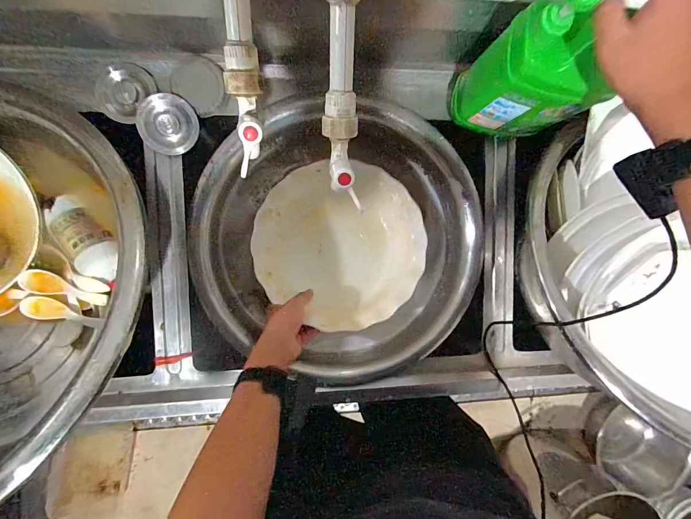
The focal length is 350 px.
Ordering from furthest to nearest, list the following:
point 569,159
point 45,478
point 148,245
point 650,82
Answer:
point 45,478 → point 569,159 → point 148,245 → point 650,82

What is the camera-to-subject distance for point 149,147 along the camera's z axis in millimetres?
517

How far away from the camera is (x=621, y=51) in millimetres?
319

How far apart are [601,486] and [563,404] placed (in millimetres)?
298

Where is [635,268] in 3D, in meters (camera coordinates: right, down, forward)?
(0.374, 0.012, 0.446)

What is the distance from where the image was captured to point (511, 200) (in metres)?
0.606

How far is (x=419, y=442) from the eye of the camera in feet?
1.819

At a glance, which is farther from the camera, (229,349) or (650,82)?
(229,349)

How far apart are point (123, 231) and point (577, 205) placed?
0.656 meters

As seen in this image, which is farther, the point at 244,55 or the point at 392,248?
the point at 392,248

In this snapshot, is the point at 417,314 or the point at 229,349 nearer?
the point at 229,349

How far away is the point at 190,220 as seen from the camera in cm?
54.5

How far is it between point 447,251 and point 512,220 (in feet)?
0.405

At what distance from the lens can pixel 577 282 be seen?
1.660 ft

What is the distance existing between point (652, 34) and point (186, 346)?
0.670m

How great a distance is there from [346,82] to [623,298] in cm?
44.8

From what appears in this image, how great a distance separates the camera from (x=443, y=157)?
576mm

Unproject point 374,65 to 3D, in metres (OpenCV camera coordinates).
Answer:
(0.046, -0.310, 0.554)

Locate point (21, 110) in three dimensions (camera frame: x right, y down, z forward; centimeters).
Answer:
(-45.1, -20.7, 48.2)

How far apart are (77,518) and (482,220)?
5.649 feet

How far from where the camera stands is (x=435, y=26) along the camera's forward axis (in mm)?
520

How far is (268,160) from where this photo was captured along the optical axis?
0.584 m

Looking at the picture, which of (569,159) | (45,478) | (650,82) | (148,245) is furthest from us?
(45,478)
